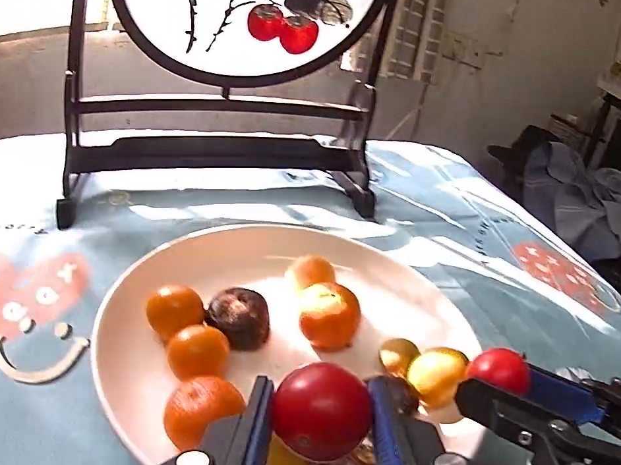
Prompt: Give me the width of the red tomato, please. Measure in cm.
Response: 2.8

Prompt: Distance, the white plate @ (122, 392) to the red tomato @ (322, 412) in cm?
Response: 14.7

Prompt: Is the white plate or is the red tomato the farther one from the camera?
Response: white plate

